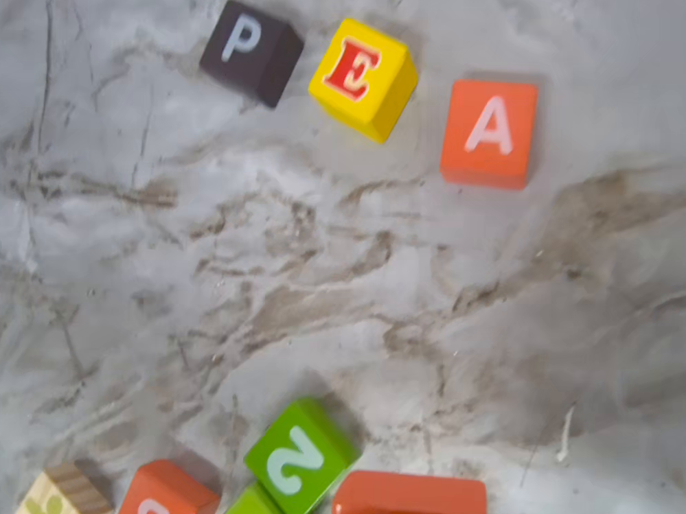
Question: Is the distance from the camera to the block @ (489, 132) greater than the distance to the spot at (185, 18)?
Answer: nope

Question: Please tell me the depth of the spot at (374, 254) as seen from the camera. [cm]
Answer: 17.8

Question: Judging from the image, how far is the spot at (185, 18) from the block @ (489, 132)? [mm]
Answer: 151

